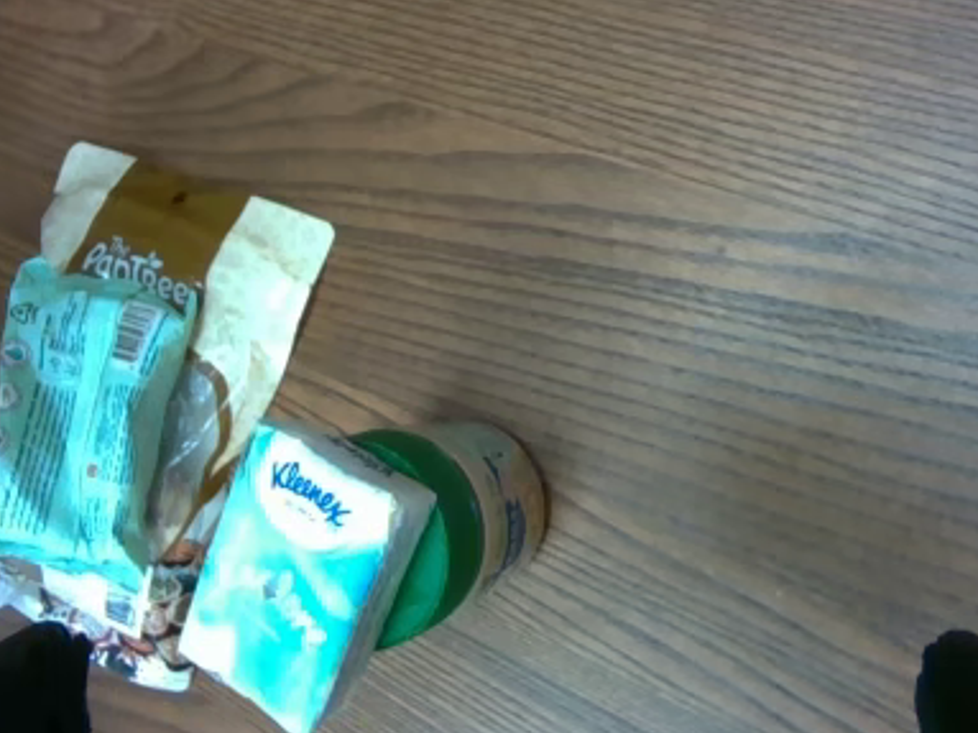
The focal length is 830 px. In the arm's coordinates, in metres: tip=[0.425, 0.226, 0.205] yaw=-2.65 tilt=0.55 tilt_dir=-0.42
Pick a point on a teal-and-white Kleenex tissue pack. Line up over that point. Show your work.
Teal-and-white Kleenex tissue pack: at (323, 519)
Where the gripper would land: (735, 464)
Error right in the picture ≈ -0.095 m
Error up in the picture ≈ -0.007 m
Picture right, in the arm's axes = (cos(yaw), sin(yaw)) = (cos(-2.65), sin(-2.65)) = (-0.882, -0.472)
Picture up, in the arm's axes = (-sin(yaw), cos(yaw)) = (0.472, -0.882)
Move = error right * picture right + error up * picture up = -0.095 * (-0.882, -0.472) + (-0.007) * (0.472, -0.882) = (0.080, 0.051) m
New position = tip + move = (0.425, 0.226) + (0.080, 0.051) = (0.505, 0.277) m
Length of the move = sqrt(0.080^2 + 0.051^2) = 0.095 m
Lined up to begin with (within 0.02 m)? 0.095 >= 0.02, so no
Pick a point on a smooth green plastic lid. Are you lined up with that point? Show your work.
Smooth green plastic lid: at (443, 570)
Where the gripper would land: (735, 464)
Error right in the picture ≈ -0.073 m
Error up in the picture ≈ -0.026 m
Picture right, in the arm's axes = (cos(yaw), sin(yaw)) = (cos(-2.65), sin(-2.65)) = (-0.882, -0.472)
Picture up, in the arm's axes = (-sin(yaw), cos(yaw)) = (0.472, -0.882)
Move = error right * picture right + error up * picture up = -0.073 * (-0.882, -0.472) + (-0.026) * (0.472, -0.882) = (0.052, 0.057) m
New position = tip + move = (0.425, 0.226) + (0.052, 0.057) = (0.477, 0.283) m
Length of the move = sqrt(0.052^2 + 0.057^2) = 0.077 m
Lined up (within 0.02 m)? 0.077 >= 0.02, so no
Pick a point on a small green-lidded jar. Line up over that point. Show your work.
Small green-lidded jar: at (460, 458)
Where the gripper would land: (735, 464)
Error right in the picture ≈ -0.081 m
Error up in the picture ≈ 0.004 m
Picture right, in the arm's axes = (cos(yaw), sin(yaw)) = (cos(-2.65), sin(-2.65)) = (-0.882, -0.472)
Picture up, in the arm's axes = (-sin(yaw), cos(yaw)) = (0.472, -0.882)
Move = error right * picture right + error up * picture up = -0.081 * (-0.882, -0.472) + 0.004 * (0.472, -0.882) = (0.073, 0.035) m
New position = tip + move = (0.425, 0.226) + (0.073, 0.035) = (0.498, 0.261) m
Length of the move = sqrt(0.073^2 + 0.035^2) = 0.081 m
Lined up to begin with (within 0.02 m)? 0.081 >= 0.02, so no
